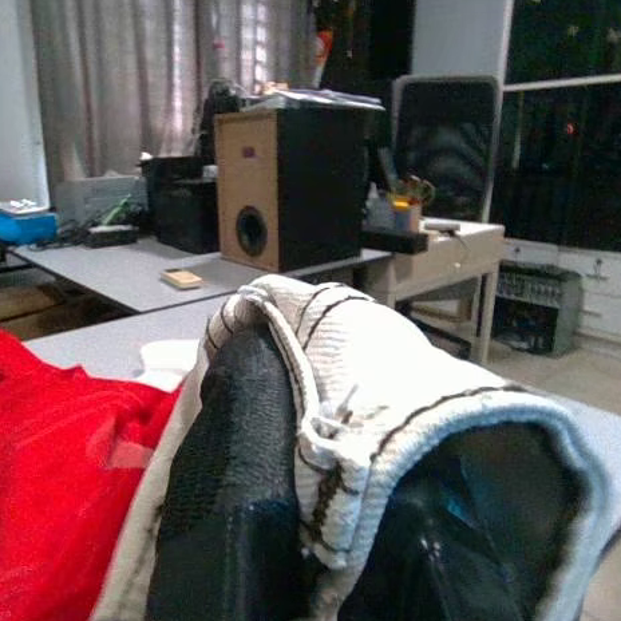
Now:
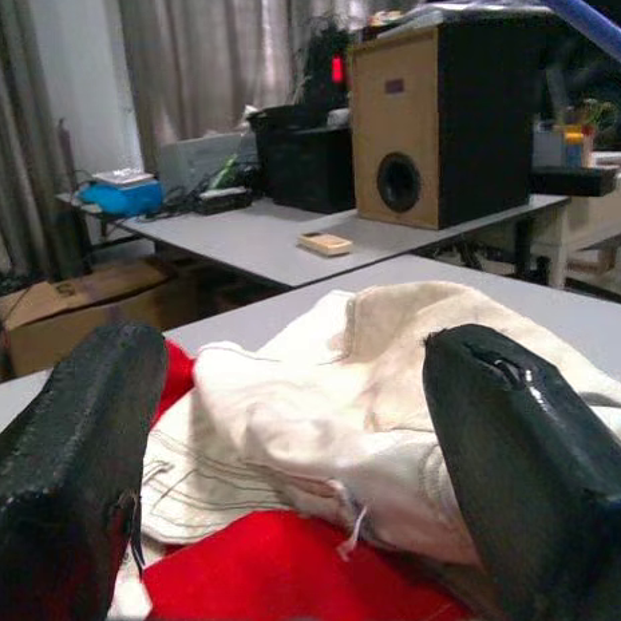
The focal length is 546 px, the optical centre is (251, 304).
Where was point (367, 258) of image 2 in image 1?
[210, 293]
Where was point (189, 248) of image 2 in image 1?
[68, 276]
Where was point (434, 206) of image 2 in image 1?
[276, 254]
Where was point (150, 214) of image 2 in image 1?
[41, 244]
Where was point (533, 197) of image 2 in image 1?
[364, 251]
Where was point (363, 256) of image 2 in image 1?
[209, 290]
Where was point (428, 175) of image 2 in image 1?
[272, 228]
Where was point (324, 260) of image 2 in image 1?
[176, 292]
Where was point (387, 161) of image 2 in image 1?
[243, 213]
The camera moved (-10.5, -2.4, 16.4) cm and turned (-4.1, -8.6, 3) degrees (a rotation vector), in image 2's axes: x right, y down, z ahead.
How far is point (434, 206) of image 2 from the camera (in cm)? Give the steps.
Match in image 1: (276, 254)
Lens distortion: small
Corrected for the turn = (276, 254) rotated by (4.1, 8.6, -3) degrees = (356, 209)
Shift in x = 356 − 434 = -78 px
Pixels from centre = 356 − 251 = 105 px
Depth = (focal length × move right − pixels from centre × move ahead) ÷ shift = (546 × (-10.5) − 105 × 16.4) ÷ (-78) = (-5733 − 1722) ÷ (-78) = -7455 ÷ (-78) = 95.6 cm
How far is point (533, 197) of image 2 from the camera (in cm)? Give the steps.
Match in image 1: (364, 251)
Lens distortion: small
Corrected for the turn = (364, 251) rotated by (4.1, 8.6, -3) degrees = (450, 200)
Shift in x = 450 − 533 = -83 px
Pixels from centre = 450 − 251 = 199 px
Depth = (focal length × move right − pixels from centre × move ahead) ÷ shift = (546 × (-10.5) − 199 × 16.4) ÷ (-83) = (-5733 − 3263.6) ÷ (-83) = -8996.6 ÷ (-83) = 108.4 cm
